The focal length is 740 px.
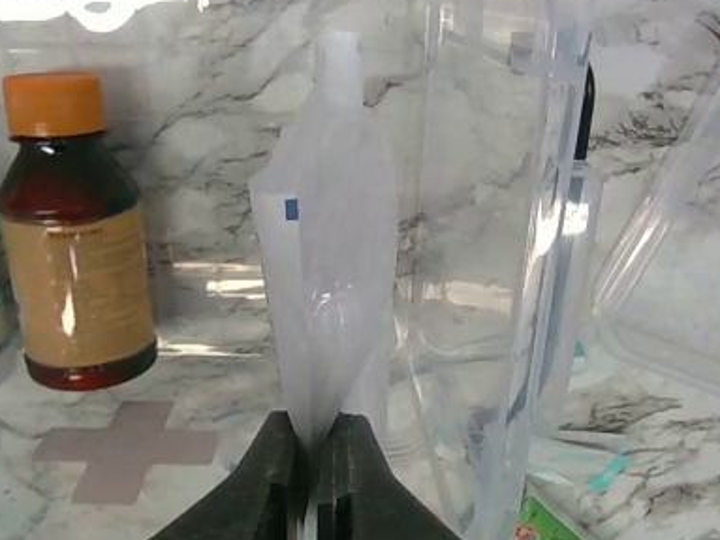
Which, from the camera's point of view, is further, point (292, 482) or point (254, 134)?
point (254, 134)

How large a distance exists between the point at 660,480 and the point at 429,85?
0.673 feet

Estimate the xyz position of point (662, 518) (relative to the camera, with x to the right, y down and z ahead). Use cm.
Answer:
(14.1, 11.5, 33.6)

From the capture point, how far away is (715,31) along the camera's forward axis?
26.1 centimetres

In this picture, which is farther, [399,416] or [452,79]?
[399,416]

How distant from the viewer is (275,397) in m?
0.300

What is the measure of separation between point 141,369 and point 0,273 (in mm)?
57

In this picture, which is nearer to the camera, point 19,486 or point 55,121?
point 55,121

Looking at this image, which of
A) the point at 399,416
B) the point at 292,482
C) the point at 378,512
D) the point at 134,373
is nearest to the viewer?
the point at 378,512

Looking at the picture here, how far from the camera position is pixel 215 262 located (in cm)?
27.8

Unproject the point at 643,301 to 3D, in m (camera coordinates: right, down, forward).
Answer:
(0.113, 0.013, 0.296)

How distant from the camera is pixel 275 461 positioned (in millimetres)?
111

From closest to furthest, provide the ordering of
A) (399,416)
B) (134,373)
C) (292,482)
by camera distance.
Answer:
(292,482), (134,373), (399,416)

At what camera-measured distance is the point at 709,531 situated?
341mm

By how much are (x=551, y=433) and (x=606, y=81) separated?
14.3 cm

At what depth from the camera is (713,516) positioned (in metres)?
0.337

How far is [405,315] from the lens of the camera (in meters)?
0.291

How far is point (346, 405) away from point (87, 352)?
0.426ft

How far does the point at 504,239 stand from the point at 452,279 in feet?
0.081

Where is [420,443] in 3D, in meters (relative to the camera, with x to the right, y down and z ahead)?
(0.025, 0.073, 0.308)

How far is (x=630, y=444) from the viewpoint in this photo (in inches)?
12.59

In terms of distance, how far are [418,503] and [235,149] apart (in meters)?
0.192

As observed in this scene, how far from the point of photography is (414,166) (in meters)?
0.271
